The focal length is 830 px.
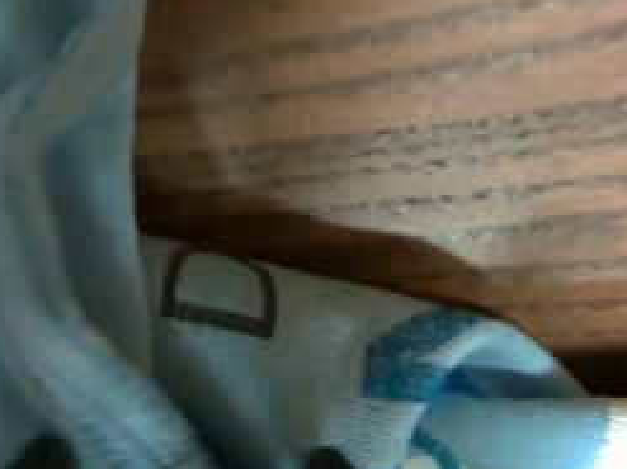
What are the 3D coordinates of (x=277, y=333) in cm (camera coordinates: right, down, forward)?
(-0.5, 1.2, 10.0)

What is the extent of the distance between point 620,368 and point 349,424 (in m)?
0.043

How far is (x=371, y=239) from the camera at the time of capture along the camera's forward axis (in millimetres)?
108

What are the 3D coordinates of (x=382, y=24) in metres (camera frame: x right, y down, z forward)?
(0.007, -0.023, 0.092)

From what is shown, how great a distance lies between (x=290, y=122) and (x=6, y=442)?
50 mm

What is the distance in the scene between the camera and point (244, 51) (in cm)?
9.3

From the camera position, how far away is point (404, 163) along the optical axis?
0.334ft

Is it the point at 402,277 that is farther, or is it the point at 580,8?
the point at 402,277

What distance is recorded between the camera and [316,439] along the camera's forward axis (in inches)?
3.99

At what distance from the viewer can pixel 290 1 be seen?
0.090m

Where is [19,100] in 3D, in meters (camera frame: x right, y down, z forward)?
(-0.031, -0.014, 0.082)

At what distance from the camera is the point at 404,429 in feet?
0.338

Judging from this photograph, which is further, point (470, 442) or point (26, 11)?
point (470, 442)

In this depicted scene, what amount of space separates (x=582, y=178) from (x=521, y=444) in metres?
0.034

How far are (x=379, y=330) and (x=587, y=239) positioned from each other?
0.029 metres

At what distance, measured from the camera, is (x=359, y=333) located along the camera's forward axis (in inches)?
4.02

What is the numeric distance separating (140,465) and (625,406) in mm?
60

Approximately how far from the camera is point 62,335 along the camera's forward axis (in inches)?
3.42

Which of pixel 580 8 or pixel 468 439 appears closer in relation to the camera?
pixel 580 8

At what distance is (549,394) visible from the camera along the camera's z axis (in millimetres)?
114

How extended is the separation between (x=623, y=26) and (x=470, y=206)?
0.088 feet
